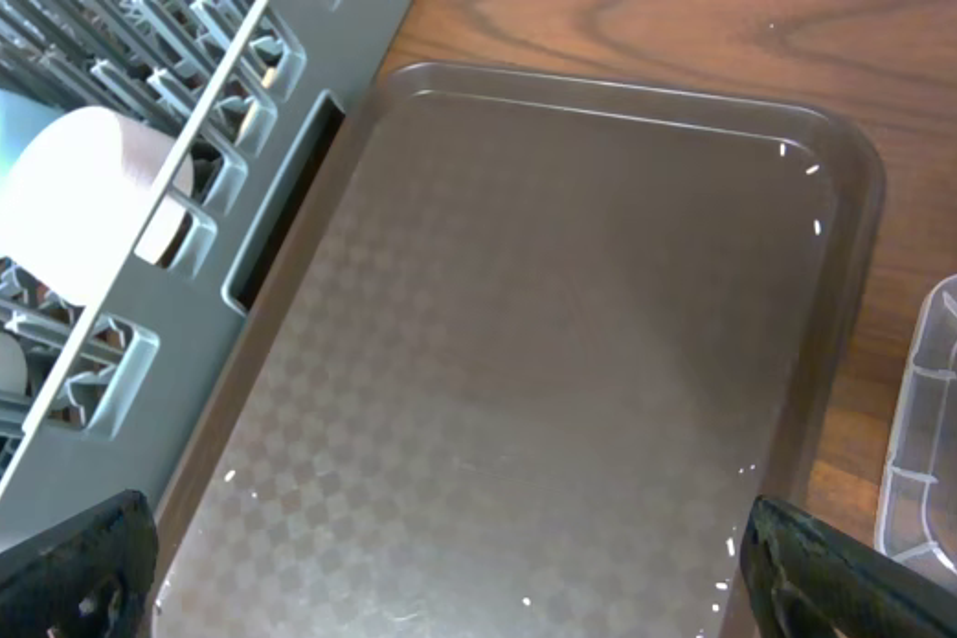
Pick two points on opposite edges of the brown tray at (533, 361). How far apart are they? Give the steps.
True span ≈ 31.0 cm
Edges: (235, 353), (820, 421)
Apparent span = √((820 - 235)² + (421 - 353)²) = 589 px
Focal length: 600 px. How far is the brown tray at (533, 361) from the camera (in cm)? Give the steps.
Distance = focal length × true span / apparent span = 600 × 31.0 / 589 = 31.6 cm
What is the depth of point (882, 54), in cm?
30.7
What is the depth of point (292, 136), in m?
0.37
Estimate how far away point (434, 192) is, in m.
0.36
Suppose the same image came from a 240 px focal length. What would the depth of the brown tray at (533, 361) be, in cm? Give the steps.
Distance = focal length × true span / apparent span = 240 × 31.0 / 589 = 12.6 cm
